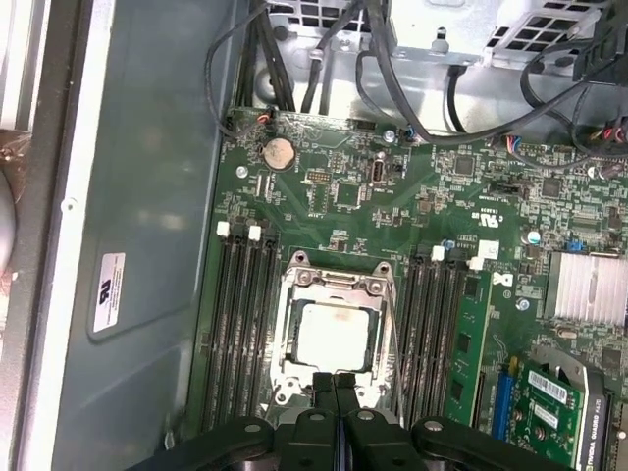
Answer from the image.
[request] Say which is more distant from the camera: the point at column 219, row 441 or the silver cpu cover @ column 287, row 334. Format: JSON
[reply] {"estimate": "silver cpu cover @ column 287, row 334"}
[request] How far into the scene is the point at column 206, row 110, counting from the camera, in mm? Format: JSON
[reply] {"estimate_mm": 234}
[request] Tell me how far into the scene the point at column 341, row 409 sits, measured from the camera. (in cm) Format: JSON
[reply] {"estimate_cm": 12.2}
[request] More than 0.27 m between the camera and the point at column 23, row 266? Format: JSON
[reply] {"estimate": false}
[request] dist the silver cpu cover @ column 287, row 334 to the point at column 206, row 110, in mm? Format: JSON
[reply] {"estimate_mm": 149}
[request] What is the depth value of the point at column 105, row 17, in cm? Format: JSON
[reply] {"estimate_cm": 11.4}
